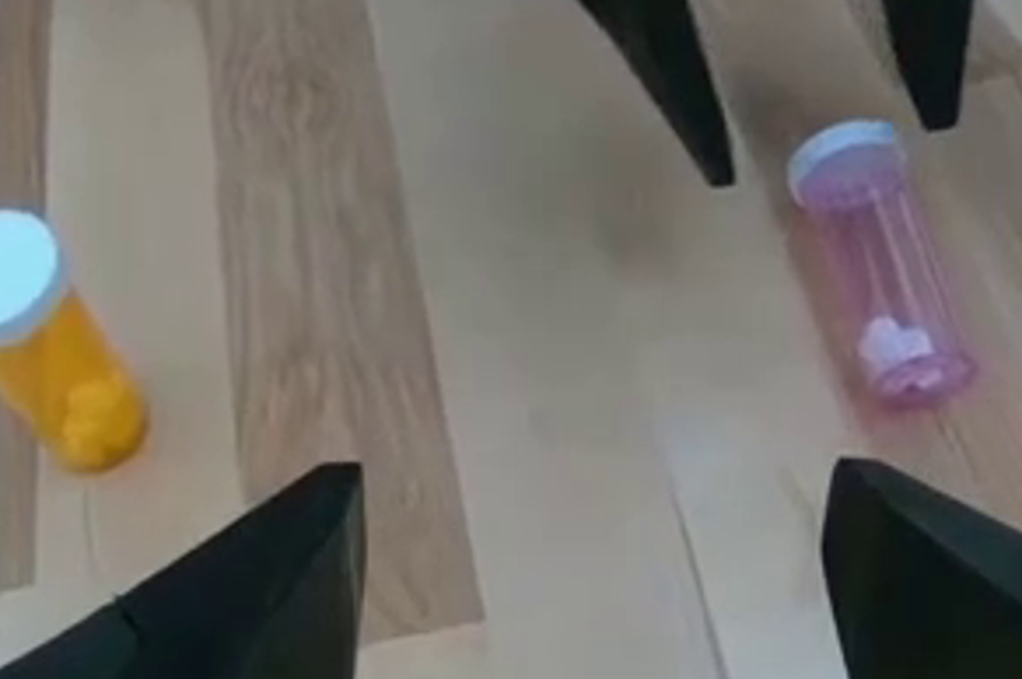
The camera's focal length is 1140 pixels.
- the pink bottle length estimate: 0.065 m
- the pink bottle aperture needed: 0.024 m
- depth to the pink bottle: 0.258 m
